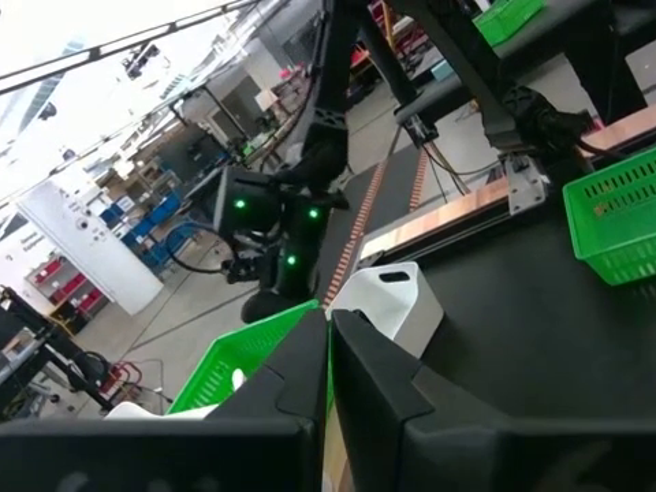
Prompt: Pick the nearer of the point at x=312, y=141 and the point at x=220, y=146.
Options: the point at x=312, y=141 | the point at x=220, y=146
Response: the point at x=312, y=141

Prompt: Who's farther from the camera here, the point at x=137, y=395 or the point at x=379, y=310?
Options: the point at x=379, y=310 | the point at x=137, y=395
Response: the point at x=137, y=395

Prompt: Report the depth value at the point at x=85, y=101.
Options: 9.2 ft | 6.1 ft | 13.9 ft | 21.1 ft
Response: 13.9 ft

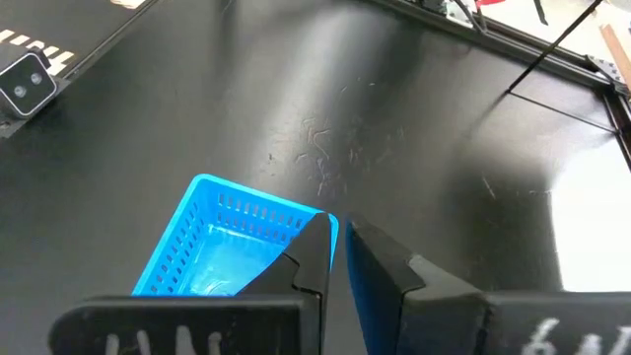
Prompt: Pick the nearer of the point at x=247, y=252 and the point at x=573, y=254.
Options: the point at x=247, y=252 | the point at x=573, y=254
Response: the point at x=247, y=252

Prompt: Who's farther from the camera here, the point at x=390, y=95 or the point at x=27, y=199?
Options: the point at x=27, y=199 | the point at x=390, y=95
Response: the point at x=390, y=95

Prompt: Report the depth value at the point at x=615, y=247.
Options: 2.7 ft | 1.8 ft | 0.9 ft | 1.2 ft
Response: 1.2 ft

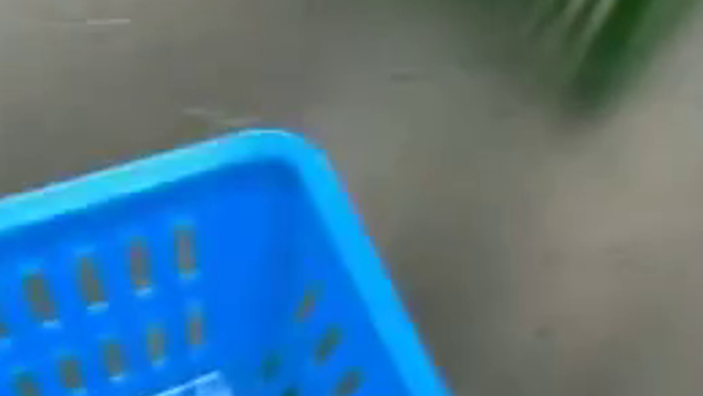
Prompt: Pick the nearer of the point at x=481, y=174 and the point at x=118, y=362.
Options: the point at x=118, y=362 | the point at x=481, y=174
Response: the point at x=118, y=362

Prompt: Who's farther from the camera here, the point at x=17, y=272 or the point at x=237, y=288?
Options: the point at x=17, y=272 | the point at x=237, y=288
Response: the point at x=237, y=288

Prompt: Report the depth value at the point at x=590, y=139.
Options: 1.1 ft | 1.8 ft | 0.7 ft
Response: 0.7 ft

